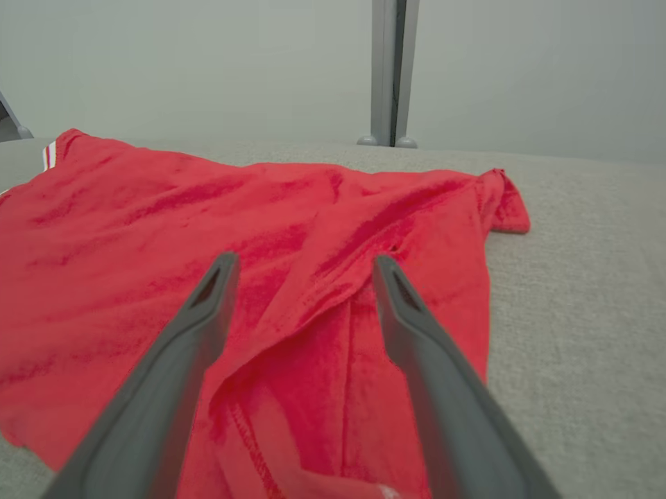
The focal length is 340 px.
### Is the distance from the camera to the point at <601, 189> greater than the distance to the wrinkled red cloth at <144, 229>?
yes

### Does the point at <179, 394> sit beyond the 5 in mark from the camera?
no

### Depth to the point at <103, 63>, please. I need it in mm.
around 670 mm

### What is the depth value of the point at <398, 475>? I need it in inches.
around 4.8 in

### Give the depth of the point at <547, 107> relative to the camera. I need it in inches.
around 20.6 in

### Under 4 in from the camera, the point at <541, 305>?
no

